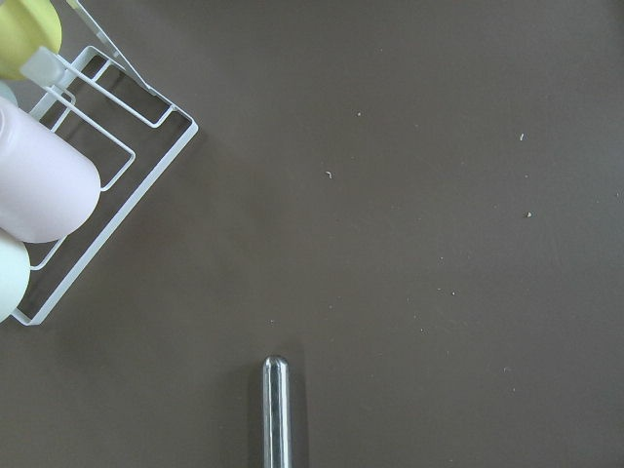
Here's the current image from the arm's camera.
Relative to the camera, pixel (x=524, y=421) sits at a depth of 36.7cm.
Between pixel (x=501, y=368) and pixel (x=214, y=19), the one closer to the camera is pixel (x=501, y=368).
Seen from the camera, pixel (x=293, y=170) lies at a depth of 40.9cm.
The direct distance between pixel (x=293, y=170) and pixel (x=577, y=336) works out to 28.0cm.
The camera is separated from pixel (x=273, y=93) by 42.2cm.
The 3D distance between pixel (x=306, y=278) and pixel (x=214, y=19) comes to 26.5cm.
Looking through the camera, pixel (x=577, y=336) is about 37.7cm away.
